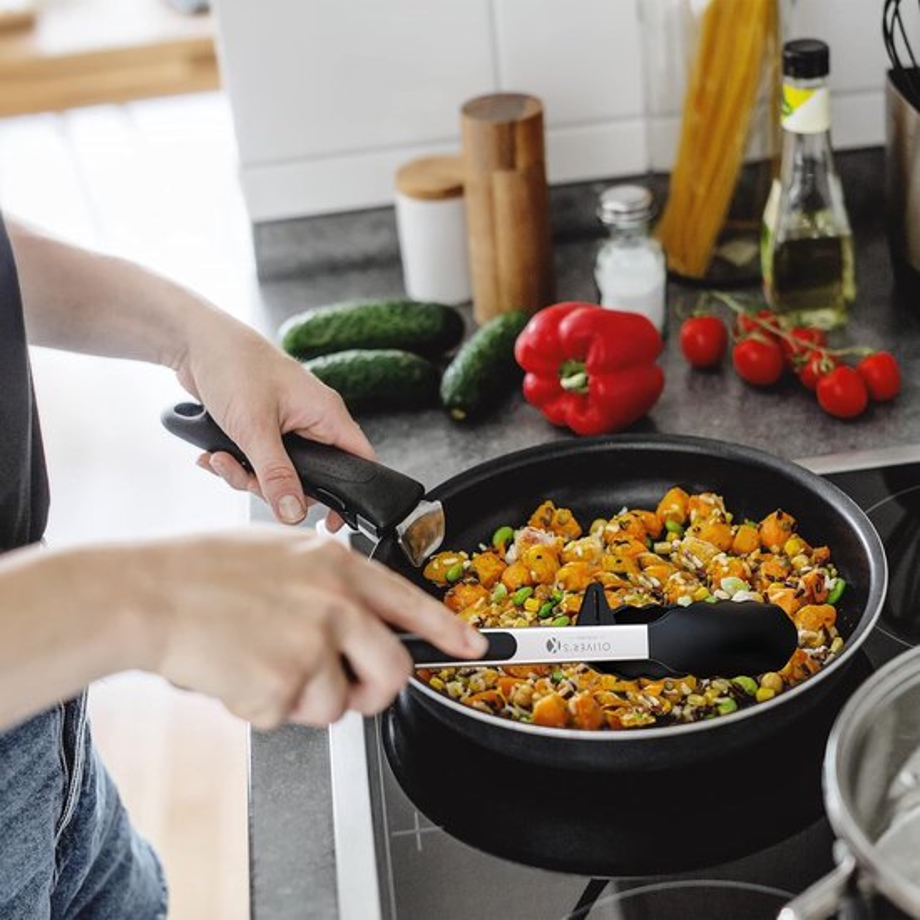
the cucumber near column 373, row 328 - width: 0.03 meters
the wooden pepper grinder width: 0.06 meters
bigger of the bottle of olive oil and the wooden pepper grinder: the bottle of olive oil
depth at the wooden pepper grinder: 1.64 meters
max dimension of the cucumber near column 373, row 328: 0.14 meters
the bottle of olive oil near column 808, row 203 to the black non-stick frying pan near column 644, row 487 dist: 0.28 meters
